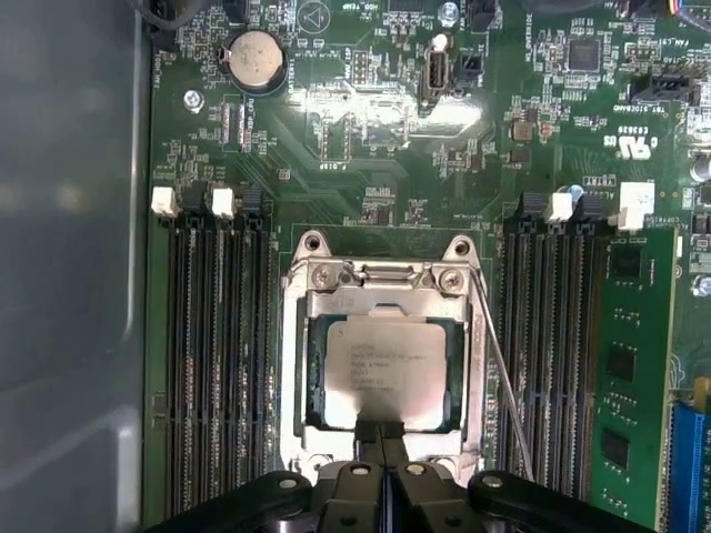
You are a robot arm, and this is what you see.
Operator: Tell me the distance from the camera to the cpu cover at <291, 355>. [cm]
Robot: 16.5
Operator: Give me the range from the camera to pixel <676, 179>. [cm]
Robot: 16.6
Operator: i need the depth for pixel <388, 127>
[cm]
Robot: 16.5
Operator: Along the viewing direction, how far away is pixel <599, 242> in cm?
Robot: 15.9
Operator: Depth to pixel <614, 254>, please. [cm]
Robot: 15.3
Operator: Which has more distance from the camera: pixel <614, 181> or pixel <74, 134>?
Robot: pixel <614, 181>
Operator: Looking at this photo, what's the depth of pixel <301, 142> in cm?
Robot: 16.5
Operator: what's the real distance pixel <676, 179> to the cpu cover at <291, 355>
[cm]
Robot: 16.0
